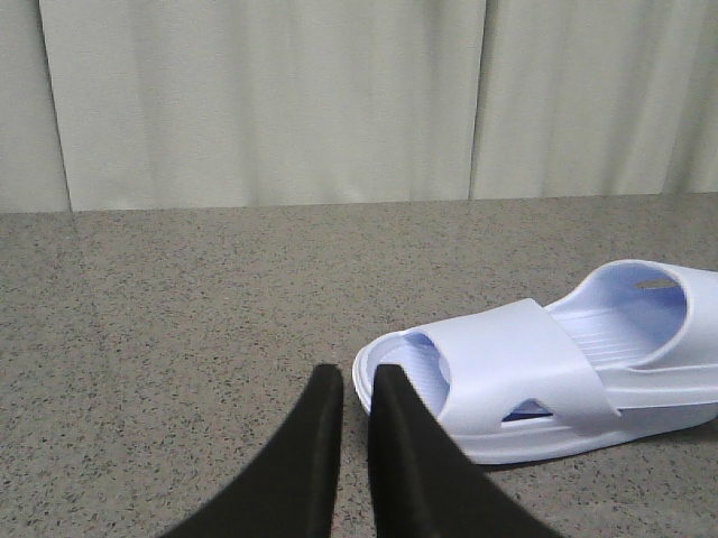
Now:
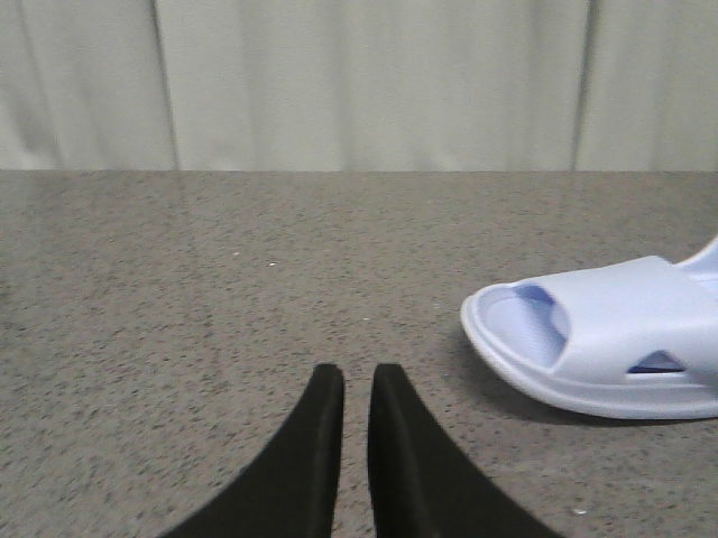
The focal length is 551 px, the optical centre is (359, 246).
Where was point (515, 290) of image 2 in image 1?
[406, 338]
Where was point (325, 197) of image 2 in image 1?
[227, 237]
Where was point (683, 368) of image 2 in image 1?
[551, 412]
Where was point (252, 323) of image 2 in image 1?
[141, 389]
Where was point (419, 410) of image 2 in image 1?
on the gripper
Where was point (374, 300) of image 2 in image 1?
[271, 352]
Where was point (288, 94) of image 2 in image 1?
[185, 132]
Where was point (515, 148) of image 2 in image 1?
[415, 179]
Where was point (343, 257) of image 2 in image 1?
[243, 304]
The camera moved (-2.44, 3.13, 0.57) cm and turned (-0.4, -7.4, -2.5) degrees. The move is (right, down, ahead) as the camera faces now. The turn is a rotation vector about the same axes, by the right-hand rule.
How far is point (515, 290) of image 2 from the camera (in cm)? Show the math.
Same point in image 1: (406, 338)
Lens distortion: small
With the camera's turn undone = (406, 338) rotated by (0.4, 7.4, 2.5) degrees = (475, 339)
Disparity in y = 339 - 290 = 49 px
Pixels from centre = 339 - 246 = 93 px
Depth = (focal length * move down - pixels from centre * move ahead) / disparity = (551 * 3.13 - 93 * 0.57) / 49 = (1724.63 - 53.01) / 49 = 1671.62 / 49 = 34.1 cm
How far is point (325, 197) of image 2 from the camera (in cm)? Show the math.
Same point in image 1: (227, 237)
Lens distortion: small
With the camera's turn undone = (227, 237) rotated by (0.4, 7.4, 2.5) degrees = (301, 229)
Disparity in y = 229 - 197 = 32 px
Pixels from centre = 229 - 246 = -17 px
Depth = (focal length * move down - pixels from centre * move ahead) / disparity = (551 * 3.13 - (-17) * 0.57) / 32 = (1724.63 - (-9.69)) / 32 = 1734.32 / 32 = 54.2 cm
